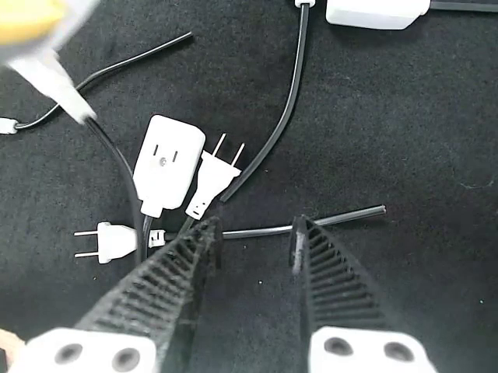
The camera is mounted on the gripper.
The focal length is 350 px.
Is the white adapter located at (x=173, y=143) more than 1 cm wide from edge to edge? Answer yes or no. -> Yes
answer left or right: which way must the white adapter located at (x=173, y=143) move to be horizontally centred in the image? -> Right
